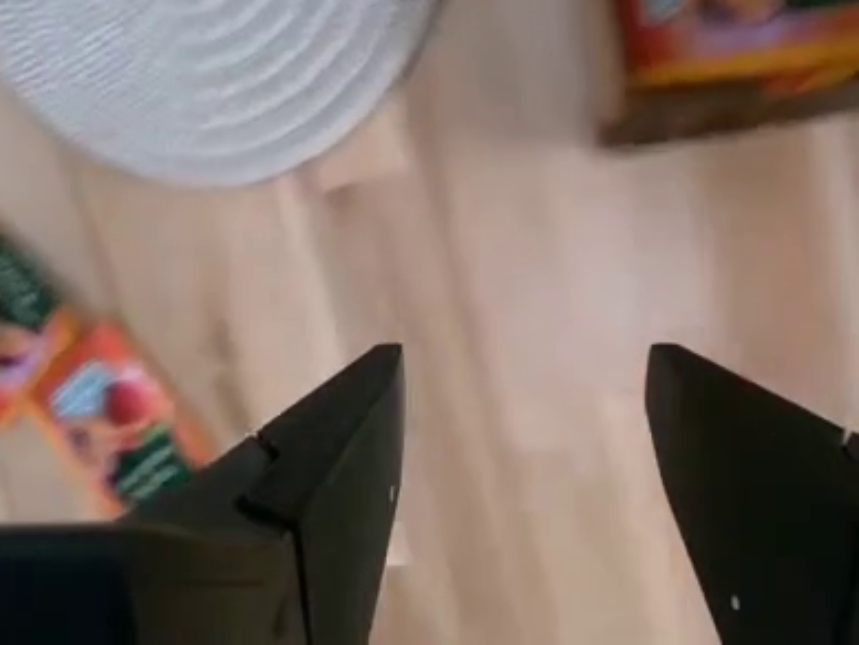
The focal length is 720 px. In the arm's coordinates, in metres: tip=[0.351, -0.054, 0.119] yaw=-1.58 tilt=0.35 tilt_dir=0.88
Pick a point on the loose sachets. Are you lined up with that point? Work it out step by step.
Loose sachets: at (14, 347)
Going straight down, the gripper lands at: (607, 253)
Offset right in the image ≈ -0.234 m
Offset up in the image ≈ -0.048 m
Image right, in the arm's axes = (cos(yaw), sin(yaw)) = (cos(-1.58), sin(-1.58)) = (-0.009, -1.000)
Image up, in the arm's axes = (-sin(yaw), cos(yaw)) = (1.000, -0.009)
Move = offset right × image right + offset up × image up = -0.234 × (-0.009, -1.000) + (-0.048) × (1.000, -0.009) = (-0.046, 0.234) m
New position = tip + move = (0.351, -0.054) + (-0.046, 0.234) = (0.305, 0.180) m
Length of the move = √((-0.046)² + 0.234²) = 0.238 m
Lined up (within 0.02 m)? 0.238 ≥ 0.02, so no
